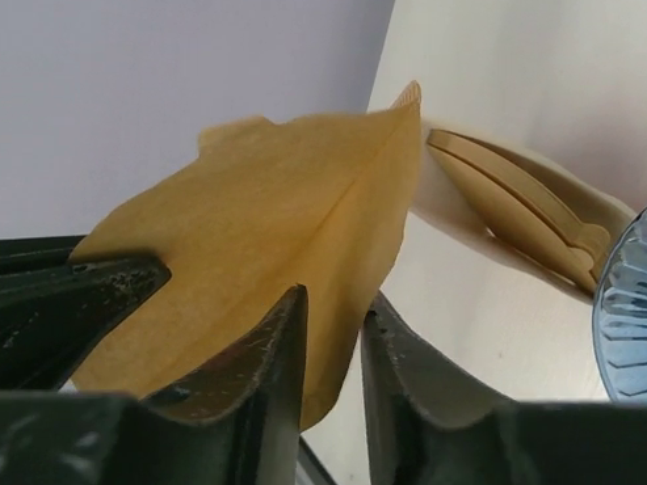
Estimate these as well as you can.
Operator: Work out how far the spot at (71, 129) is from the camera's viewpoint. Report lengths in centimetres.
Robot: It's roughly 55.7 centimetres from the lens.
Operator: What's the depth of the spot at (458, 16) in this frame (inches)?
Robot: Maybe 19.5 inches.
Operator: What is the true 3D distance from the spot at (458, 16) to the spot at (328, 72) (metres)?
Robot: That's roughly 0.210 metres.
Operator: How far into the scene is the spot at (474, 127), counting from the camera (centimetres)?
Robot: It's 45.3 centimetres away.
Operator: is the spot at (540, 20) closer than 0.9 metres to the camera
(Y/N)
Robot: Y
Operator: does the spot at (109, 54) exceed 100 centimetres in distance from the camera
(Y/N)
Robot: N
